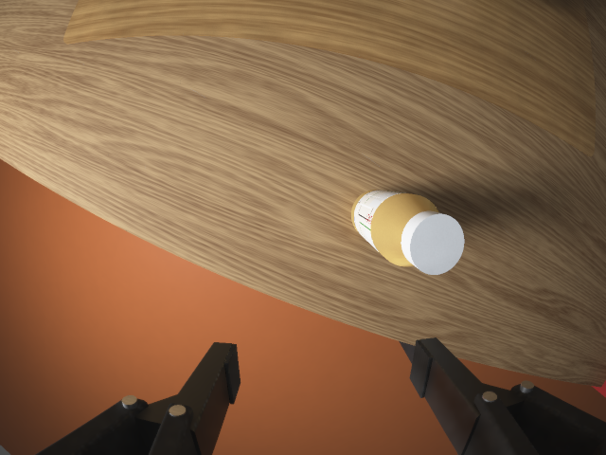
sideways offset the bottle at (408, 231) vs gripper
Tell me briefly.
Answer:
4.1cm right to line up with the bottle at (408, 231).
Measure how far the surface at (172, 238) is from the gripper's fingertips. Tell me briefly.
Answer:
Roughly 20.8cm.
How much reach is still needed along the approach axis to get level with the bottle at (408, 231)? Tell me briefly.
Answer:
3.3cm more.
